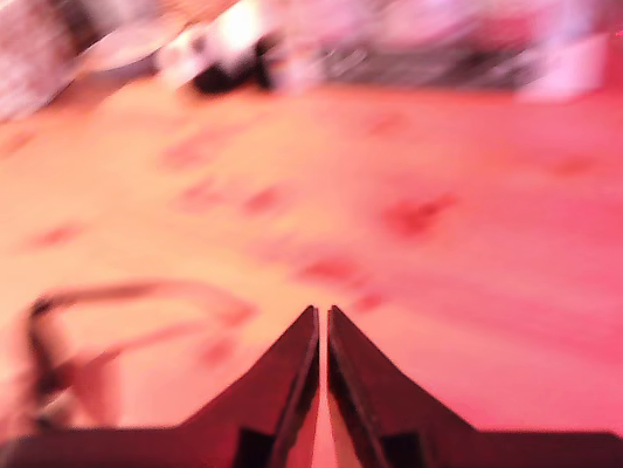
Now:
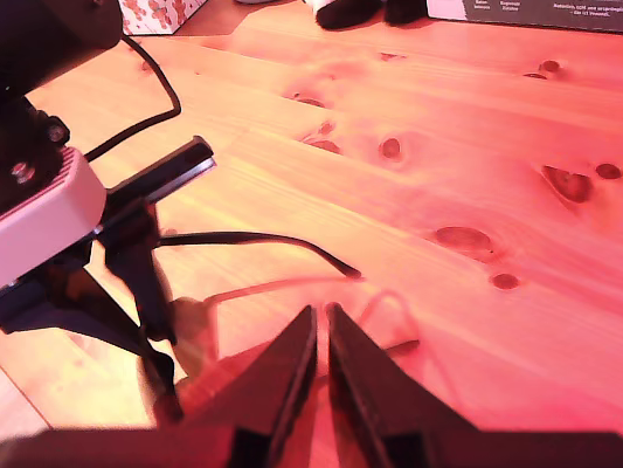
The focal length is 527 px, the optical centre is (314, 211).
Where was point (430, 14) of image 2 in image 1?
[287, 83]
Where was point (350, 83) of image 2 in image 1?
[221, 146]
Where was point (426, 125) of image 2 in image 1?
[292, 177]
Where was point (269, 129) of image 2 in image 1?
[147, 193]
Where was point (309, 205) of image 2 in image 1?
[193, 258]
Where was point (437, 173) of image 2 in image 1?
[306, 216]
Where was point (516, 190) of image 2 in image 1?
[372, 222]
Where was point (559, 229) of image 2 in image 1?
[408, 250]
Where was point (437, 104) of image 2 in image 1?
[301, 158]
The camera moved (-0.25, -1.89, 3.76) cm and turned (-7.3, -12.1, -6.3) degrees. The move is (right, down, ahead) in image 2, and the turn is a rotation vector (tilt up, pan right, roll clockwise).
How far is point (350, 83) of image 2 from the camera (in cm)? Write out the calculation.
In image 1: (221, 146)
Lens distortion: small
With the camera's turn undone = (221, 146) rotated by (7.3, 12.1, 6.3) degrees = (344, 74)
Shift in y = 74 - 83 = -9 px, too small to triangulate
Depth ≈ 49.8 cm
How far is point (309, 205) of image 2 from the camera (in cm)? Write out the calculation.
In image 1: (193, 258)
Lens distortion: small
With the camera's turn undone = (193, 258) rotated by (7.3, 12.1, 6.3) degrees = (306, 183)
Shift in y = 183 - 205 = -22 px
Pixels from centre = 183 - 211 = -28 px
Depth = (focal length * move down - pixels from centre * move ahead) / shift = (527 * (-1.89) - (-28) * 3.76) / (-22) = (-996.03 - (-105.28)) / (-22) = -890.75 / (-22) = 40.5 cm
